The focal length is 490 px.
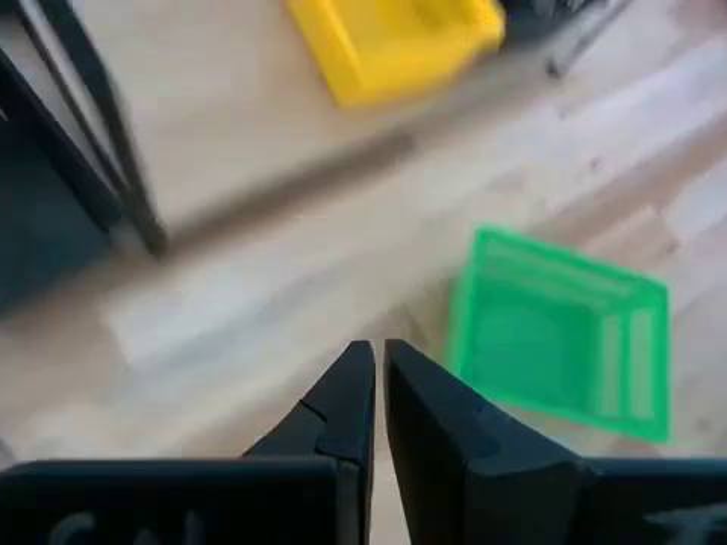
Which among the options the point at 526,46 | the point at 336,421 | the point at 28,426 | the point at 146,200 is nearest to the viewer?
the point at 336,421

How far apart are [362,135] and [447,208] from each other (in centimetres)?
9.0

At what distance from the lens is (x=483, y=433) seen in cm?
6.5

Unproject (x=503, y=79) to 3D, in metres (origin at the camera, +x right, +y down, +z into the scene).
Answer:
(0.128, -0.178, 0.462)

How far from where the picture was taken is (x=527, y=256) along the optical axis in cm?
35.7

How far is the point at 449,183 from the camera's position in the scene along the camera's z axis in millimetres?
411

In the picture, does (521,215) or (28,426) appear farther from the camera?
(521,215)

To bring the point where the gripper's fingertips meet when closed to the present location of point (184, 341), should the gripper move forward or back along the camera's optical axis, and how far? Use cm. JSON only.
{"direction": "forward", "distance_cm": 20.8}

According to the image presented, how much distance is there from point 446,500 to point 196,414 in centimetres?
27.4

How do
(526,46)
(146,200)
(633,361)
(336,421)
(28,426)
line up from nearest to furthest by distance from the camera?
(336,421)
(146,200)
(28,426)
(633,361)
(526,46)

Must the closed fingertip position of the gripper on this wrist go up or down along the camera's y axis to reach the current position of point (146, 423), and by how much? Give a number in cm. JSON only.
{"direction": "down", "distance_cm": 7.4}

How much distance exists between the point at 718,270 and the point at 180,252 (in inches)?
18.31

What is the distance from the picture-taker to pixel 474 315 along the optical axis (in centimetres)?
37.9

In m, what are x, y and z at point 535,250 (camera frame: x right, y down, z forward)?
(0.118, -0.015, 0.348)

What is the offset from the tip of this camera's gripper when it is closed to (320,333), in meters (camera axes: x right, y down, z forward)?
(-0.034, 0.023, 0.234)

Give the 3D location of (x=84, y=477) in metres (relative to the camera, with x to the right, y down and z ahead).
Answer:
(-0.020, 0.015, 0.034)

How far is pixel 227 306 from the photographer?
1.090 feet

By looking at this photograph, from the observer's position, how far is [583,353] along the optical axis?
394 millimetres

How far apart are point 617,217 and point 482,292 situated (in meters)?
0.16

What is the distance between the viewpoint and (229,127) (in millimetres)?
336

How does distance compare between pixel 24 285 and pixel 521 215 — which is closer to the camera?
pixel 24 285

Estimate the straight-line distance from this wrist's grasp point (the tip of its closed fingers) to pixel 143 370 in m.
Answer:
0.25

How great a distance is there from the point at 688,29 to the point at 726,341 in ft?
1.15

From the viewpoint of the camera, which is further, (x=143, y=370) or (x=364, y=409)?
(x=143, y=370)

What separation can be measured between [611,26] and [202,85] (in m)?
0.44

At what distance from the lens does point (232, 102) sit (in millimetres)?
335

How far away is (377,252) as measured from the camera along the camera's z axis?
37.5 cm
